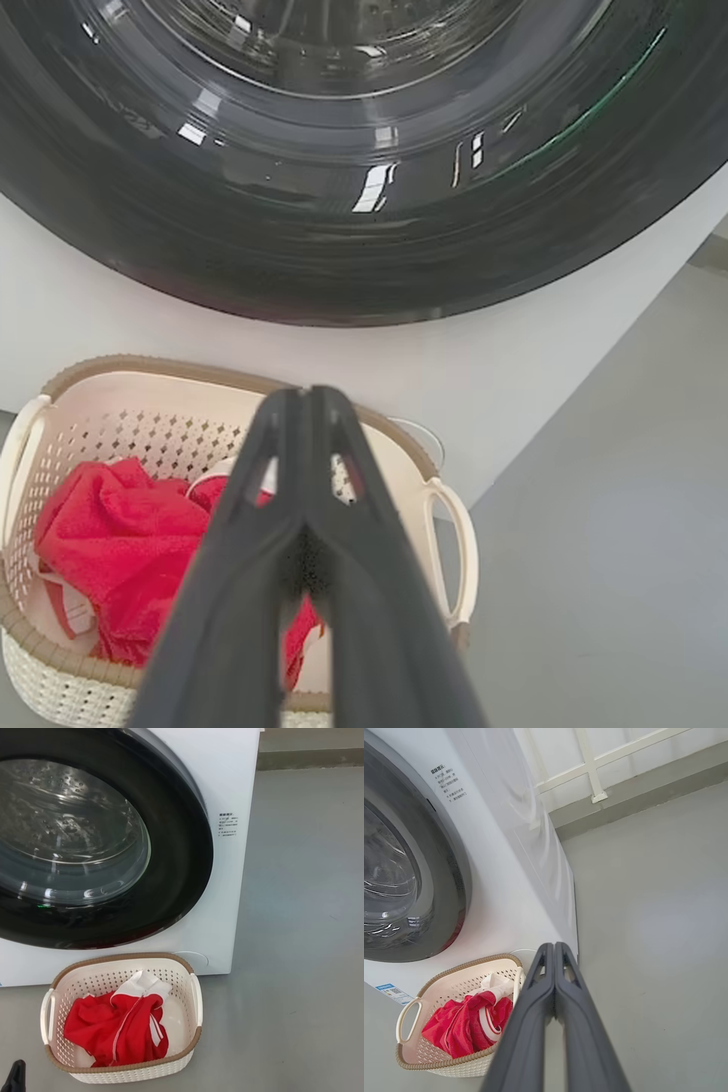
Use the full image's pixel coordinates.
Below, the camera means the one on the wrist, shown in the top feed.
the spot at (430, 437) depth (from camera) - 61.0 cm
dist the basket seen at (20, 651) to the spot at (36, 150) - 28.5 cm
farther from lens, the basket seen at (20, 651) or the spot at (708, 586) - the spot at (708, 586)
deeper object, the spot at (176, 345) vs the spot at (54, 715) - the spot at (176, 345)
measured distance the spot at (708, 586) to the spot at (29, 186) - 87.3 cm
